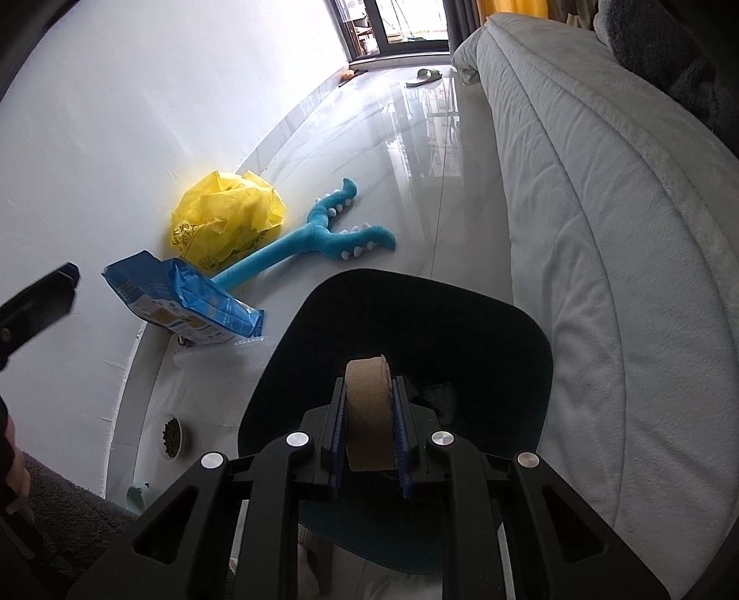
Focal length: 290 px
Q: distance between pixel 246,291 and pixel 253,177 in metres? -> 0.391
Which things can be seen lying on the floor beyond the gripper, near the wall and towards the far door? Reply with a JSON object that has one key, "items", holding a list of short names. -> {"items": ["yellow plastic bag", "blue packet", "blue tentacle-like plush toy", "small bowl of brown pellets", "slipper"]}
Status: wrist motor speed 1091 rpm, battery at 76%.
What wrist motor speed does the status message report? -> The wrist motor speed is reported as 1091 rpm.
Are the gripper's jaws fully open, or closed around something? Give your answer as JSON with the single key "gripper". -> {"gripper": "closed around something"}
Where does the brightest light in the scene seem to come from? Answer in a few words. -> The glass door at the far end
